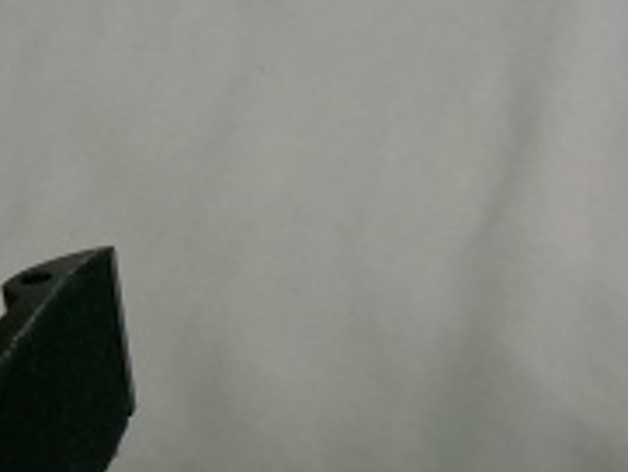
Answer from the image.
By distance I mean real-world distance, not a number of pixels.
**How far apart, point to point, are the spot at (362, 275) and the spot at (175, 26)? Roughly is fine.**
About 10 centimetres, straight-line.

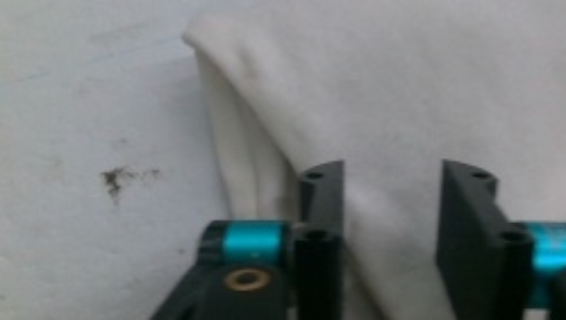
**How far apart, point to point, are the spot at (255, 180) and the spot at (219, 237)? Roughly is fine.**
About 3 centimetres, straight-line.

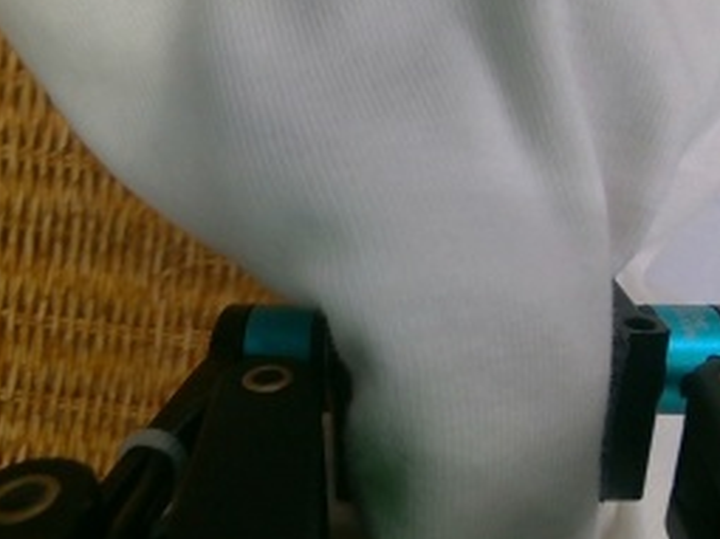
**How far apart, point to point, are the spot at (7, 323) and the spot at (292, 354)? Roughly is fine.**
About 20 centimetres, straight-line.

